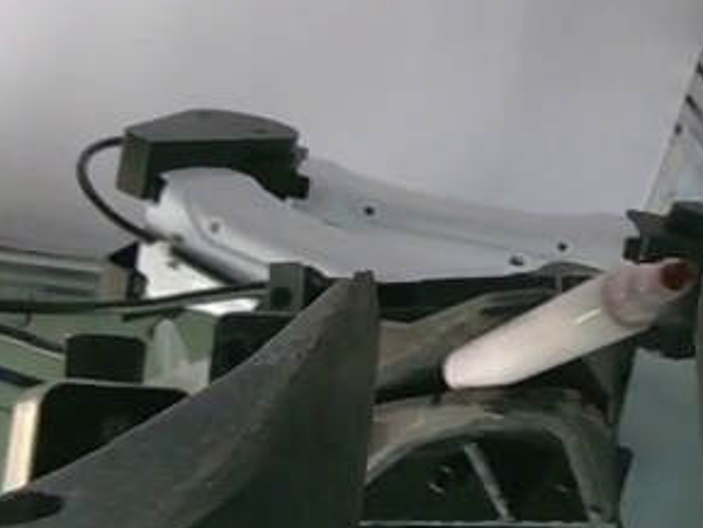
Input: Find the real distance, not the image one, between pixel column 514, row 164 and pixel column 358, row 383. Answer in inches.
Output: 32.3 in
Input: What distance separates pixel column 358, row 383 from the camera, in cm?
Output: 13.0 cm
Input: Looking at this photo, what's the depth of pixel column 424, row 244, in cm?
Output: 56.5 cm
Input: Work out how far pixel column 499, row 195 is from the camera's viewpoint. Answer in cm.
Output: 94.8 cm
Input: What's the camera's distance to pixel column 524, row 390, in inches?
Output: 8.0 in
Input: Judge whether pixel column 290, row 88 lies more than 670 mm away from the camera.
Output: Yep
